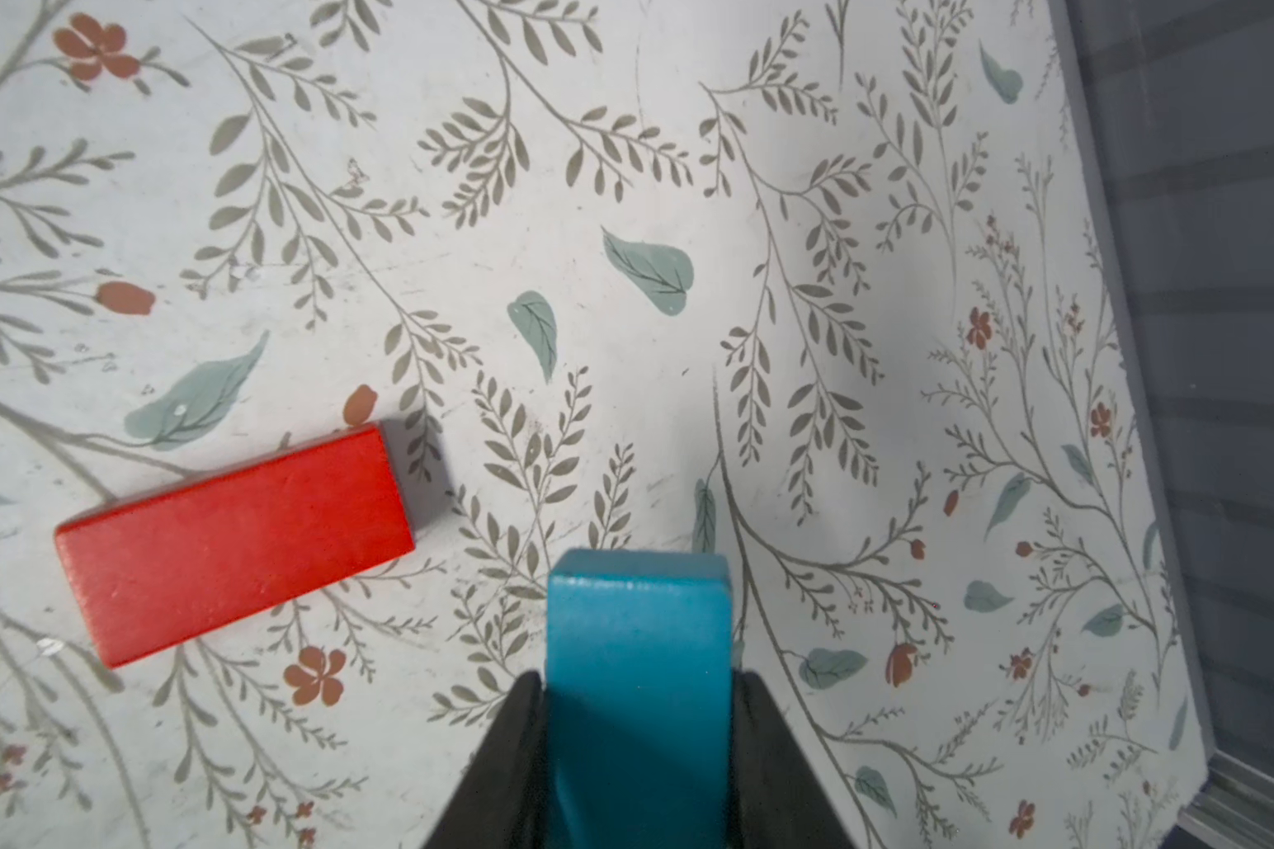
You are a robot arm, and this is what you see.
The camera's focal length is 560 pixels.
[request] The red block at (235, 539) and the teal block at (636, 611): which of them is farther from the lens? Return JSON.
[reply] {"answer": "red block"}
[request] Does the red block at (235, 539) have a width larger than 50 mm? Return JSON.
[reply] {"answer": false}
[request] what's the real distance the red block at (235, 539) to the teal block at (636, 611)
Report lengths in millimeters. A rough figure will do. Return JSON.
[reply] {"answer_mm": 94}
